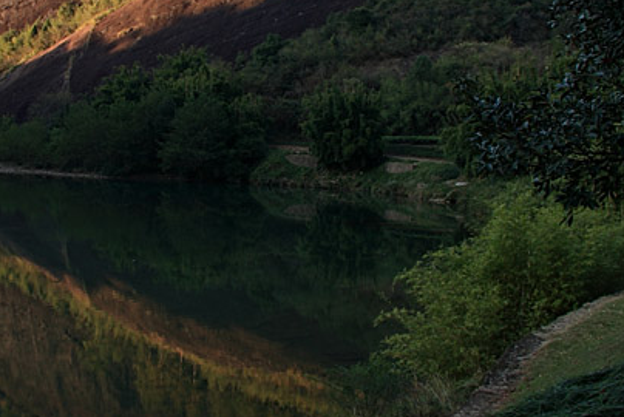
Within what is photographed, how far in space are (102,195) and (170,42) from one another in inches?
1209

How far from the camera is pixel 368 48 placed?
58.0m

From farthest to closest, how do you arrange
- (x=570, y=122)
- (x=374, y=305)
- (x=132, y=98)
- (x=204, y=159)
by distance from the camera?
(x=132, y=98)
(x=204, y=159)
(x=374, y=305)
(x=570, y=122)

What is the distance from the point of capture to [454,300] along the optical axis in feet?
36.1

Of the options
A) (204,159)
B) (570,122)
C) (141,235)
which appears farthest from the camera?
(204,159)

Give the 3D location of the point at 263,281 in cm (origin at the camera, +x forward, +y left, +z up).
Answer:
(1986, 118, -173)

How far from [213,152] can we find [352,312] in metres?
34.1

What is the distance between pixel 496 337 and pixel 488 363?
24.1 inches

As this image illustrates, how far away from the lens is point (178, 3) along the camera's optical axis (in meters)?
75.0

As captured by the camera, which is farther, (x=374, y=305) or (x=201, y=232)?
(x=201, y=232)

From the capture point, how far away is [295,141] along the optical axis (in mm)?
53356

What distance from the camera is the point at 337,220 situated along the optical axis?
31.6 metres

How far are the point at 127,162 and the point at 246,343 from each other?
4252 cm

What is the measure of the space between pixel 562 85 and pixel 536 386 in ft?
12.8

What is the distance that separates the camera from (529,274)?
1200cm

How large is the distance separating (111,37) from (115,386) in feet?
223

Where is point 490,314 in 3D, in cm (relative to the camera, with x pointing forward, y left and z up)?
(1117, -225, -134)

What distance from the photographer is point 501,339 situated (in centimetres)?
1128

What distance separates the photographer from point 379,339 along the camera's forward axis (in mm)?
14401

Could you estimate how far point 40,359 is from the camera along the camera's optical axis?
13.1 meters

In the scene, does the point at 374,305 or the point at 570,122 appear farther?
the point at 374,305

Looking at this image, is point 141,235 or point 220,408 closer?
point 220,408

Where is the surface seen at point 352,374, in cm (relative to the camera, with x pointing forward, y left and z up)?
(1174, -53, -227)
